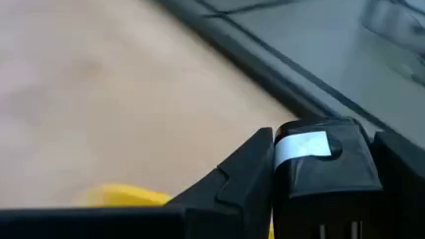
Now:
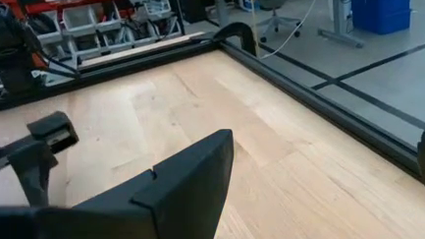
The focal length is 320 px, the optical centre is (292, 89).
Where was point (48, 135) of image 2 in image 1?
out of view
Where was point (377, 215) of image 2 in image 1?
hidden
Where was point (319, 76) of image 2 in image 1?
[205, 6]
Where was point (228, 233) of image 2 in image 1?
[75, 165]
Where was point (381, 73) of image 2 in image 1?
[270, 14]
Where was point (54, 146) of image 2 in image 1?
out of view
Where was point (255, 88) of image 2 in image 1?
out of view
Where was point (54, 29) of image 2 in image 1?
out of view
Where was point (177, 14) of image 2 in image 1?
out of view
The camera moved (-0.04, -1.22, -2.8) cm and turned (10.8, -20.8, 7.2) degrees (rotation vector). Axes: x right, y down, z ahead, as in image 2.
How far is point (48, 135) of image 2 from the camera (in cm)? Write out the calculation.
Match in image 1: out of view, so can't triangulate
Estimated depth ≈ 31.9 cm
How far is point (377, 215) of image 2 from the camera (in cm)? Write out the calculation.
Match in image 1: hidden, so can't triangulate
Estimated depth ≈ 27.7 cm
